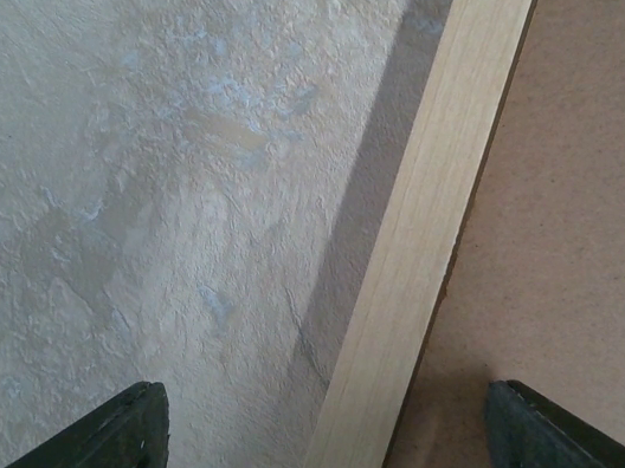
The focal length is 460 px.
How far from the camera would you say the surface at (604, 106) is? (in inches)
3.9 in

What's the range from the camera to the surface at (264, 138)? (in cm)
11.7 cm

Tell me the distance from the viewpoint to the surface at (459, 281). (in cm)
10.2 cm

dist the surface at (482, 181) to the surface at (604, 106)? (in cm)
3.0 cm

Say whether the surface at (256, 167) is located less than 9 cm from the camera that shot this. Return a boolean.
False

